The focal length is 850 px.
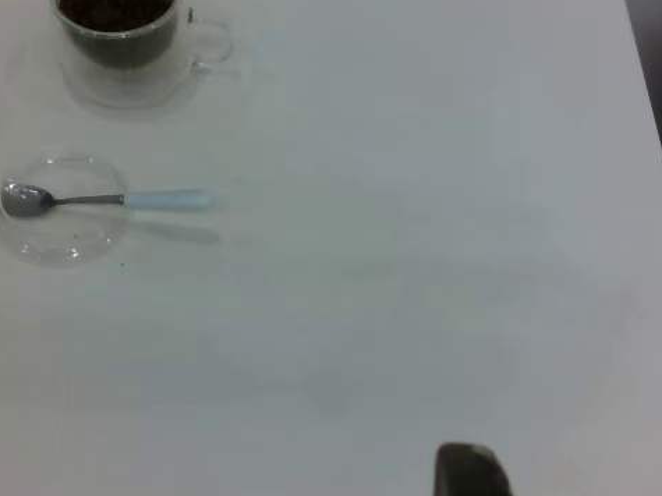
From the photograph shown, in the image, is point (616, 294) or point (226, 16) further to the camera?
point (226, 16)

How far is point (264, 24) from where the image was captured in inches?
26.13

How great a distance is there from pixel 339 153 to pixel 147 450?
248mm

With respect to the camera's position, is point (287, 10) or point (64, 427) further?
point (287, 10)

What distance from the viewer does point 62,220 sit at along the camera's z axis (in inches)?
21.53

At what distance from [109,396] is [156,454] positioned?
4.6 centimetres

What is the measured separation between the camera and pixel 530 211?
0.59 metres

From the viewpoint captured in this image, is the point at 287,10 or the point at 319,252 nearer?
the point at 319,252

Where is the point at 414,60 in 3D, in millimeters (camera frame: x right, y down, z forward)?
(63, -143, 657)

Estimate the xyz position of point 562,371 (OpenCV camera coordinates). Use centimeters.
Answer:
(13.9, 7.5, 52.3)

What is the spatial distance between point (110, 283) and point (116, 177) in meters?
0.08

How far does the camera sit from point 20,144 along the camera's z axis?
0.58 metres

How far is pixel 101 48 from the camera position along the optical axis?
0.56 m

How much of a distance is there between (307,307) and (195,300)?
0.07 m

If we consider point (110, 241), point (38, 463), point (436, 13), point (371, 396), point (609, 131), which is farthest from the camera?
point (436, 13)

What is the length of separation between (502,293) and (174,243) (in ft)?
0.70

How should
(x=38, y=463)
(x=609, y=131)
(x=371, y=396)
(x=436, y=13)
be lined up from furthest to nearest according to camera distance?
(x=436, y=13) → (x=609, y=131) → (x=371, y=396) → (x=38, y=463)

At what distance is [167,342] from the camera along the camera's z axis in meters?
0.51

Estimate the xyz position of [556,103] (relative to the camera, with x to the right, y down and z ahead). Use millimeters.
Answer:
(166, -106, 644)

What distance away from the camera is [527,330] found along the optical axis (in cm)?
53.6

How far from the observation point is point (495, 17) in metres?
0.69

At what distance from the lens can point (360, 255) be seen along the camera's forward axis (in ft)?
1.82

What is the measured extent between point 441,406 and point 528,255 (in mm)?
127
